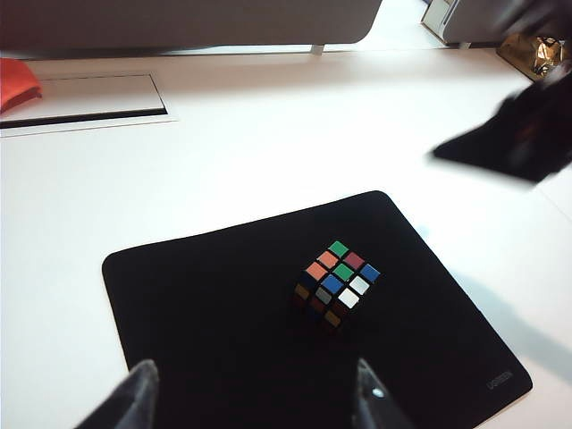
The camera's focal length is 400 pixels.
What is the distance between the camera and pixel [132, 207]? Around 45.0 centimeters.
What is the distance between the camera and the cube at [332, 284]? Around 37.4 centimeters.
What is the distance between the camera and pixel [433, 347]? Around 42.4 centimeters.
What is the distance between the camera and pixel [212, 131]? Around 56.3 centimeters.
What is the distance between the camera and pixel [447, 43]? Around 96.2 centimeters.
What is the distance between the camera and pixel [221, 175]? Around 51.3 centimeters.
